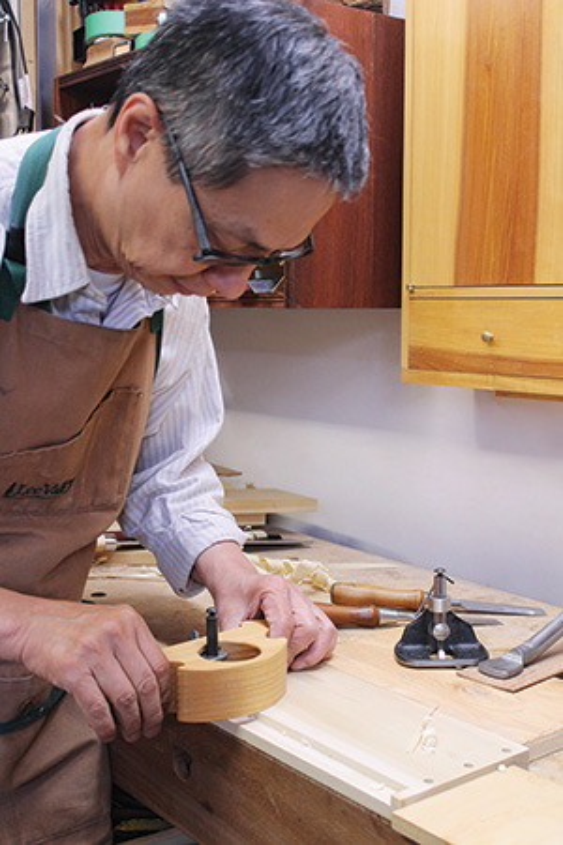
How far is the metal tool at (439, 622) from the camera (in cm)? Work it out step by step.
Edge pixels: (440, 568), (440, 669)
True span parallel to the image plane ≈ 14.6 cm
Span in pixels = 669 − 568 = 101 px
Focal length ≈ 940 px
Distance = focal length × true span / span in pixels = 940 × 14.6 / 101 = 135.9 cm
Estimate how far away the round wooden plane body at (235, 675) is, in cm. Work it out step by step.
Edge pixels: (163, 651), (287, 651)
True span parallel to the image plane ≈ 14.4 cm
Span in pixels = 287 − 163 = 124 px
Distance = focal length × true span / span in pixels = 940 × 14.4 / 124 = 109.2 cm
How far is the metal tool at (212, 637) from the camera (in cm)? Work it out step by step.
Edge pixels: (214, 607), (209, 660)
True span parallel to the image plane ≈ 6.1 cm
Span in pixels = √((214 − 209)² + (660 − 607)²) = 53 px
Distance = focal length × true span / span in pixels = 940 × 6.1 / 53 = 108.2 cm
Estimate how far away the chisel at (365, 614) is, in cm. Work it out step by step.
Edge pixels: (320, 609), (414, 615)
True span parallel to the image plane ≈ 14.8 cm
Span in pixels = √((414 − 320)² + (615 − 609)²) = 94 px
Distance = focal length × true span / span in pixels = 940 × 14.8 / 94 = 148.0 cm
